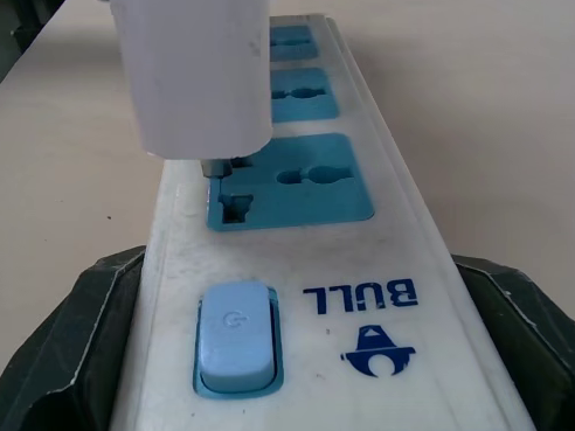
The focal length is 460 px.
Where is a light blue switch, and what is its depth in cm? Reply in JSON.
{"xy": [234, 336], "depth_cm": 6.6}
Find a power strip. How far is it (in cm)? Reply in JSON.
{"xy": [313, 280], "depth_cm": 7.5}
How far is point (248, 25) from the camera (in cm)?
6.3
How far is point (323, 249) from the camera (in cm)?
7.9
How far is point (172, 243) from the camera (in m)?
0.086
